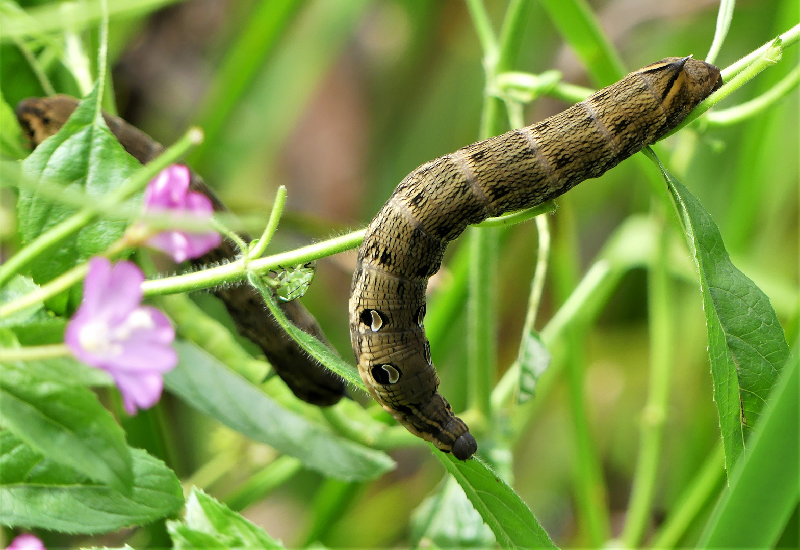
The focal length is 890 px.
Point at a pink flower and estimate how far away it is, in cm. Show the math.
Position in the image: (122, 333)
Edges: (93, 258), (152, 405)
Size in pixels = √((152 − 93)² + (405 − 258)²) = 158 px
Actual size ≈ 1.8 cm
Depth = focal length × actual size ÷ size in pixels = 890 × 1.8 ÷ 158 = 10.1 cm
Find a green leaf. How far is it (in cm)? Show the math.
Position in the image: (730, 326)
Edges: (653, 156), (740, 456)
Size in pixels = √((740 − 653)² + (456 − 156)²) = 312 px
Actual size ≈ 4.7 cm
Depth = focal length × actual size ÷ size in pixels = 890 × 4.7 ÷ 312 = 13.4 cm
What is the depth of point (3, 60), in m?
0.174
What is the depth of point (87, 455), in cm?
10.9
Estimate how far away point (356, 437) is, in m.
0.193
